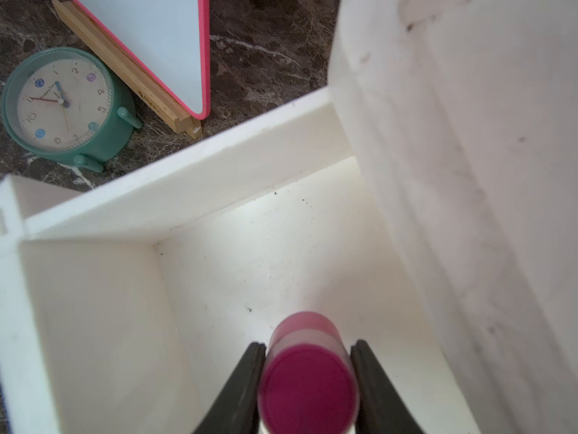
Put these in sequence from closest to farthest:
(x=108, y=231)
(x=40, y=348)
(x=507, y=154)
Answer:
(x=507, y=154) → (x=40, y=348) → (x=108, y=231)

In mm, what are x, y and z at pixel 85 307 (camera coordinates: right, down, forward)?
(-75, 31, 95)

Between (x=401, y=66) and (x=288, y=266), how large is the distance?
105mm

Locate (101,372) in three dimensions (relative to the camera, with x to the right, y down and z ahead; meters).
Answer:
(-0.067, 0.052, 0.092)

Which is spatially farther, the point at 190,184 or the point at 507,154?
the point at 190,184

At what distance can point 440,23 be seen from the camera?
0.060 metres

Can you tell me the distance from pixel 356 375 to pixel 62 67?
424 millimetres

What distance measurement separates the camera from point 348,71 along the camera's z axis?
0.201 ft

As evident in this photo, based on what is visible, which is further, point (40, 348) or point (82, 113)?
point (82, 113)

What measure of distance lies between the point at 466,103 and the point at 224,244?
0.414 ft

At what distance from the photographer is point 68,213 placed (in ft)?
0.279

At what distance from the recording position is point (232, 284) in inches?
5.56

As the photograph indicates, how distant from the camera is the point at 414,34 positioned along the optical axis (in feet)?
0.197

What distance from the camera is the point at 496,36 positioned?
0.193 feet

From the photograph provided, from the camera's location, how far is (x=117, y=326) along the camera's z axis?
0.346 ft

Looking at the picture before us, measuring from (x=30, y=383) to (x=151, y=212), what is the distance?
6.0 centimetres

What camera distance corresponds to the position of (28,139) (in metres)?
0.293

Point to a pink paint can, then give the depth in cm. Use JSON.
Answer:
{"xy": [309, 387], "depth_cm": 7.2}
